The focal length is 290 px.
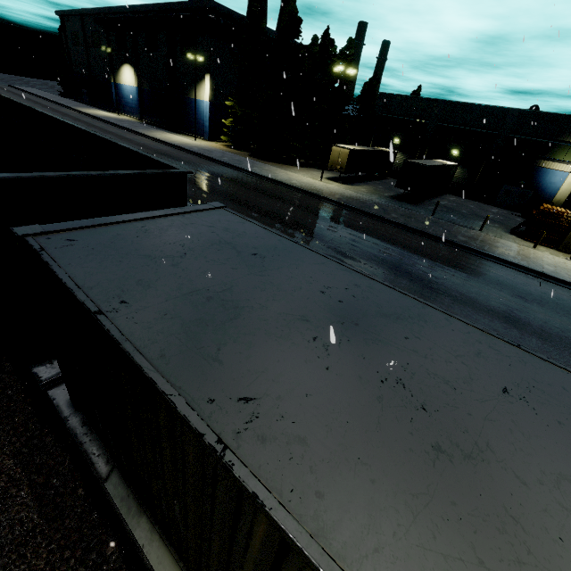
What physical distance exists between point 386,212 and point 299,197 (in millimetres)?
7156

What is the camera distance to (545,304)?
13609mm

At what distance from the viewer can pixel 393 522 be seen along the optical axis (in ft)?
4.03

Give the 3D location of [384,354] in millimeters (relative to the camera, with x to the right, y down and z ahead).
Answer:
(746, 518, 2141)

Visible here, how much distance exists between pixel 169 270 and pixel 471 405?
2.58m

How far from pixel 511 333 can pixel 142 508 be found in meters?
12.9

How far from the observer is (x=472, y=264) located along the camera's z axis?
16672mm

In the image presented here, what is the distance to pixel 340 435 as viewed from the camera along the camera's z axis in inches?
60.1

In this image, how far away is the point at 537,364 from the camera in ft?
7.69

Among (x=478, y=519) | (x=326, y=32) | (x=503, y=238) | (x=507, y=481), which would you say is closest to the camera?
(x=478, y=519)

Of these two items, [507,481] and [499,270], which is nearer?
[507,481]

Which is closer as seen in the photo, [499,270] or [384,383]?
[384,383]

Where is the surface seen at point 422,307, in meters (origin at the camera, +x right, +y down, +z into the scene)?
(1.36, 0.22, 2.83)

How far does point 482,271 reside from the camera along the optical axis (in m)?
16.0

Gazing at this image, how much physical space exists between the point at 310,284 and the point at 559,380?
213cm

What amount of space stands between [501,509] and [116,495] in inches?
147

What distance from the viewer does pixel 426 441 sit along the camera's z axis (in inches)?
62.3

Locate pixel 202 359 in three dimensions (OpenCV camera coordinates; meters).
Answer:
(-0.53, 0.47, 1.82)

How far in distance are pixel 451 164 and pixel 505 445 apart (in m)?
38.9

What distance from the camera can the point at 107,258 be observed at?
105 inches

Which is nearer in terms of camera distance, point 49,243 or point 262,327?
point 262,327

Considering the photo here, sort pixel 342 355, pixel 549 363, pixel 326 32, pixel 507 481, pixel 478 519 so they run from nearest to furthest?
pixel 478 519 < pixel 507 481 < pixel 342 355 < pixel 549 363 < pixel 326 32

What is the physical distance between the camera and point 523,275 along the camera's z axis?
1653 cm
